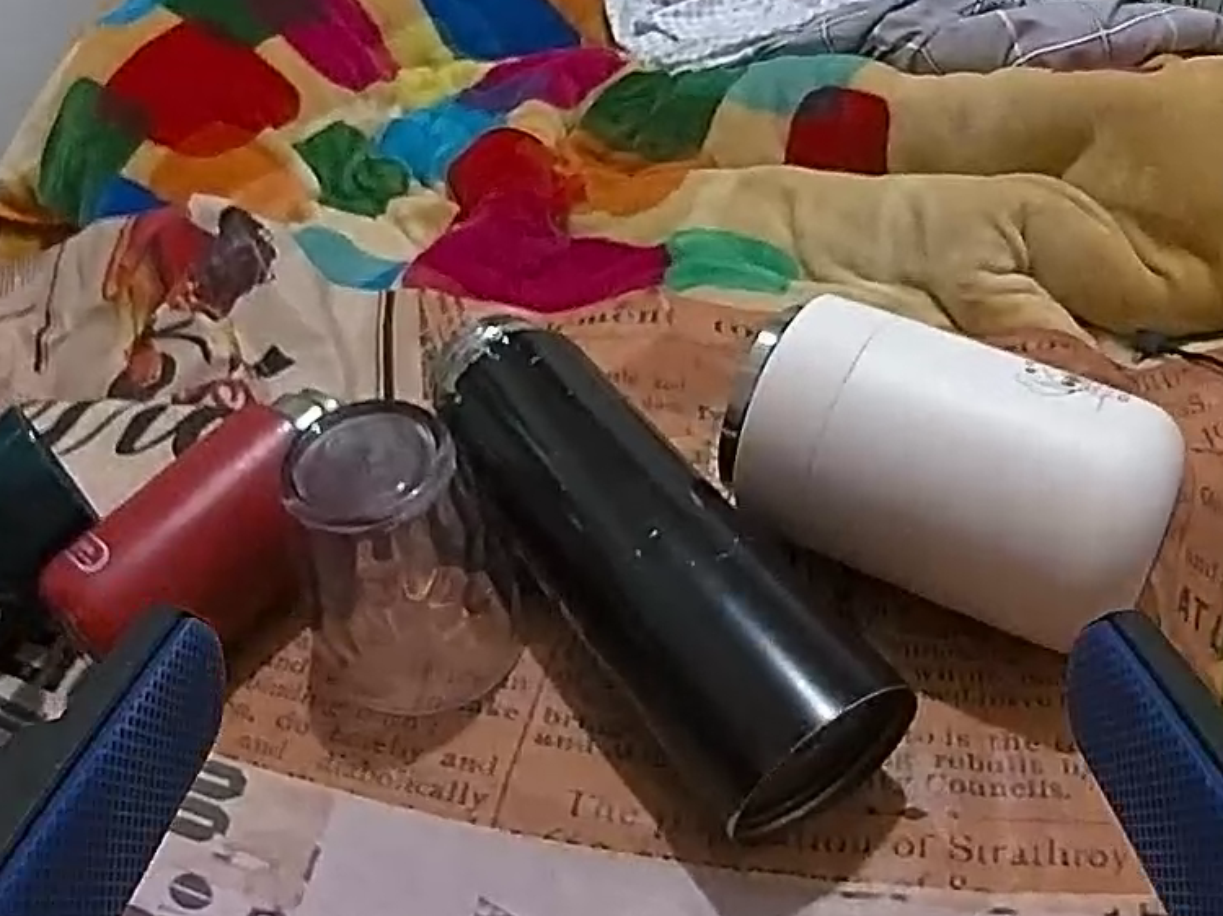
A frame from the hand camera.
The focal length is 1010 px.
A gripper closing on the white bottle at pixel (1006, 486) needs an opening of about 79 mm.
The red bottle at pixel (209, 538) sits 302 mm from the camera.
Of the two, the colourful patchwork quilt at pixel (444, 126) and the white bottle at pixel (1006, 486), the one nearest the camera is the white bottle.
